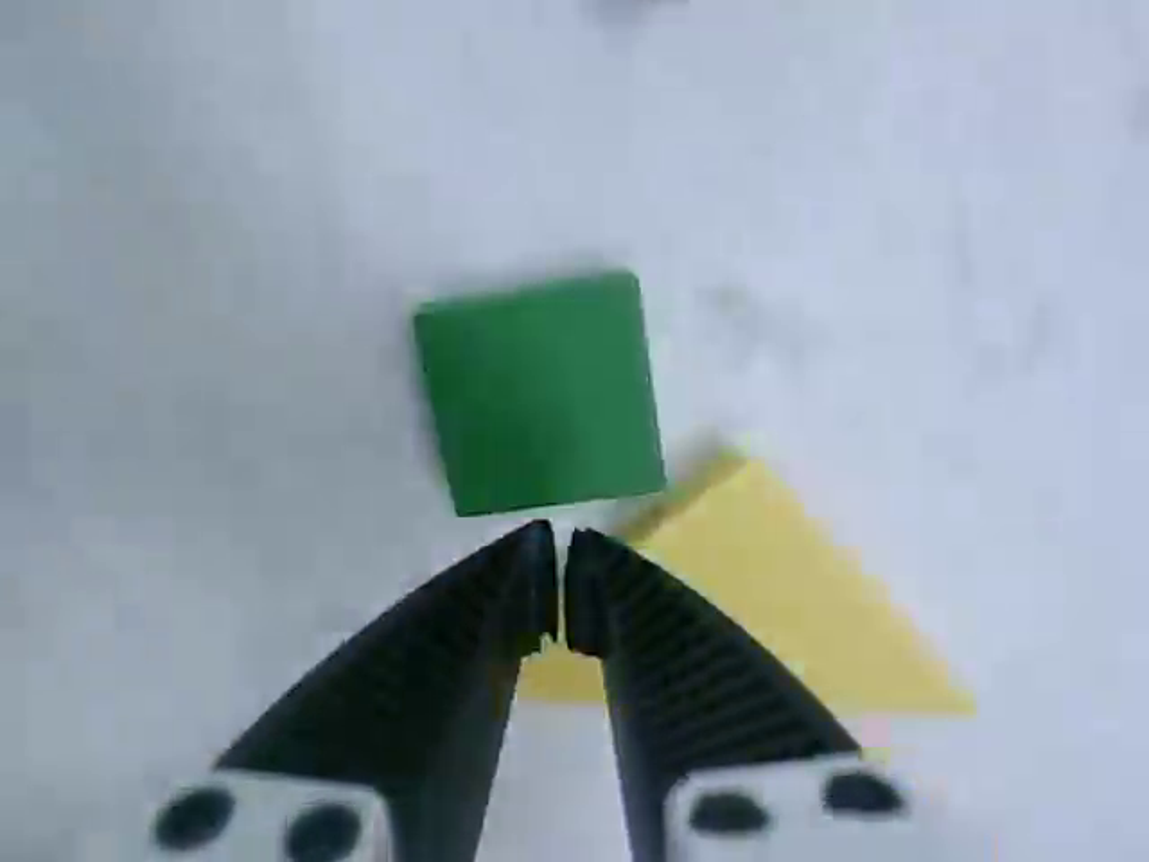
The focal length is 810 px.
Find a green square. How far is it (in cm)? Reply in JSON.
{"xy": [535, 372], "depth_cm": 13.3}
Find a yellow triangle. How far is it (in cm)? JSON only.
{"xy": [736, 534], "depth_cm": 14.4}
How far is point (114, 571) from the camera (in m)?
0.15
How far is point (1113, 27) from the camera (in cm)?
11.9
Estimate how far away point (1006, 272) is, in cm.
13.1
